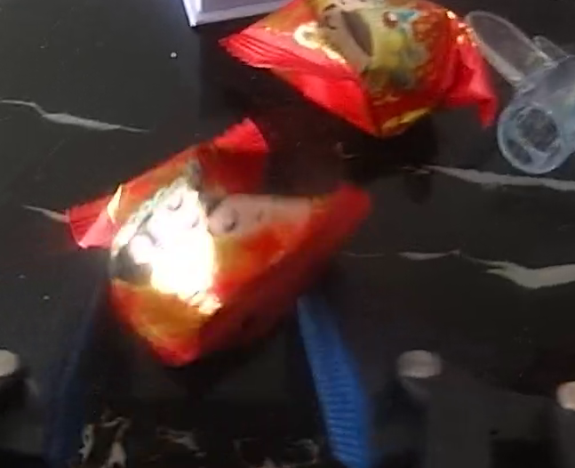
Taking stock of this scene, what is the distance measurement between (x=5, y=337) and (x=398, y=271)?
0.10 m

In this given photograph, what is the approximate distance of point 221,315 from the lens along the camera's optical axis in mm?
94

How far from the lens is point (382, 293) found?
0.14 meters

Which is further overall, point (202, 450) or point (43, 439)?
point (202, 450)

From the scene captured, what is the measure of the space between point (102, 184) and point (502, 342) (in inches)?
4.46

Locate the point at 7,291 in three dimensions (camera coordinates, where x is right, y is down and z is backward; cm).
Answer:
(-6.8, 1.7, -12.3)

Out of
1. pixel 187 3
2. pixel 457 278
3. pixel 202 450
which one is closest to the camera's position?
pixel 202 450

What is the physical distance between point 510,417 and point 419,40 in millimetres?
91

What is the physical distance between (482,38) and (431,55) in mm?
26

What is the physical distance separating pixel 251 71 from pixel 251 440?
0.10m

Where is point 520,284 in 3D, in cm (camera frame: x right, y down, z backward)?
(6.4, 1.6, -14.2)

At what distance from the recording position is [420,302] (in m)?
0.14

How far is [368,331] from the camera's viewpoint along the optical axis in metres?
0.10

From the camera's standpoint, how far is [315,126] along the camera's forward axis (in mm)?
152

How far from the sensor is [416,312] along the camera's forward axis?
0.14m

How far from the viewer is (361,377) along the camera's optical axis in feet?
0.28

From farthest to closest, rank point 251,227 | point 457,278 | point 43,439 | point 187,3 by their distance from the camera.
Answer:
point 187,3
point 457,278
point 251,227
point 43,439

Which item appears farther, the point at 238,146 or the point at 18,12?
the point at 18,12

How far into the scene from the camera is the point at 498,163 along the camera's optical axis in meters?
0.16

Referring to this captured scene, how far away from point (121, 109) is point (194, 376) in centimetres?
7.7

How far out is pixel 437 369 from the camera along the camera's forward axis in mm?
86

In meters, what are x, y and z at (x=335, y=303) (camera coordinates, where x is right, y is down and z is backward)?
(0.009, 0.014, -0.105)

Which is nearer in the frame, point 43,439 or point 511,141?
point 43,439
